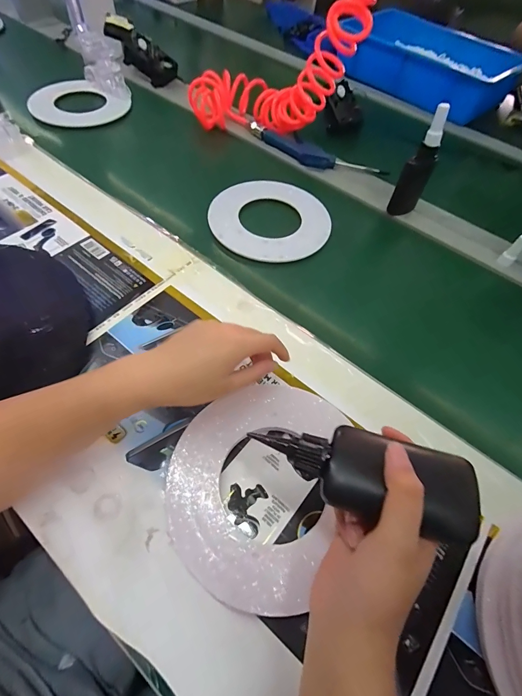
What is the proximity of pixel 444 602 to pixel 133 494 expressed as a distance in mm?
288

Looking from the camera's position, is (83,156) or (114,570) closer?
(114,570)

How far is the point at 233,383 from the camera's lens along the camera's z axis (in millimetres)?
307

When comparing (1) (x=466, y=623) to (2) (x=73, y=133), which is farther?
(2) (x=73, y=133)

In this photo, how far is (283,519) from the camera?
318mm

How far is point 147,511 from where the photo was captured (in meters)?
0.309

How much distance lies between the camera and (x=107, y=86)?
0.731 metres

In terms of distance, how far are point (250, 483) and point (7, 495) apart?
8.31 inches

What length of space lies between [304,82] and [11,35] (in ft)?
2.823

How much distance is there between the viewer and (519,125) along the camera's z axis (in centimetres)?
81.0

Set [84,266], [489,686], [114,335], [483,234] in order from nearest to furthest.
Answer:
[489,686]
[114,335]
[84,266]
[483,234]

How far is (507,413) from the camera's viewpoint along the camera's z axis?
0.561 m

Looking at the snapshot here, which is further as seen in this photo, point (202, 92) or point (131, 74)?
point (131, 74)

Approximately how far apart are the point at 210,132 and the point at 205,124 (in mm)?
15

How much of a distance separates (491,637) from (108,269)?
0.545 metres

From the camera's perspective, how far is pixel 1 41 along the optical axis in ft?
2.927

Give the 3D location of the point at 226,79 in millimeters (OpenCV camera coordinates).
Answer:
(-67, -531, 671)

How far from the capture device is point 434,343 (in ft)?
2.024

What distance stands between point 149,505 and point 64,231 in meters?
0.410

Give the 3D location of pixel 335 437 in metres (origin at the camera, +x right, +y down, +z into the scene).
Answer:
(0.054, 0.064, 0.244)

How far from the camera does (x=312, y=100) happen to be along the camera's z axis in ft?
2.088

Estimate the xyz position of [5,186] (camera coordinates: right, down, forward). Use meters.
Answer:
(-0.411, -0.260, 0.546)

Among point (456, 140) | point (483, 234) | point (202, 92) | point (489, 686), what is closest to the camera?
point (489, 686)
